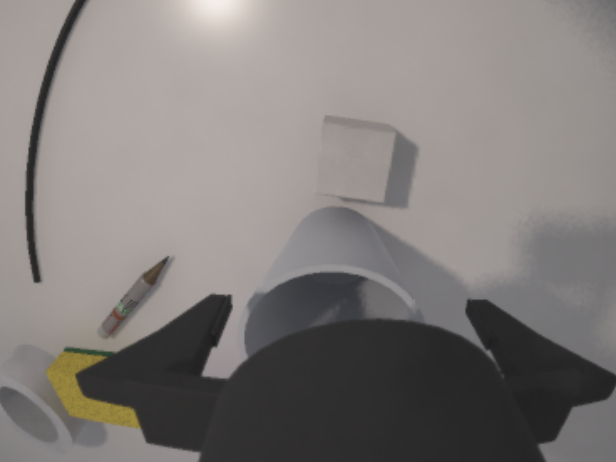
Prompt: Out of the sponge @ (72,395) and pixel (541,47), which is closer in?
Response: pixel (541,47)

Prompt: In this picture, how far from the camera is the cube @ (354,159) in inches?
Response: 7.6 inches

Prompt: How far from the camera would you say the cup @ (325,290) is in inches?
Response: 9.9 inches

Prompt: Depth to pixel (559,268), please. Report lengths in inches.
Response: 9.7 inches

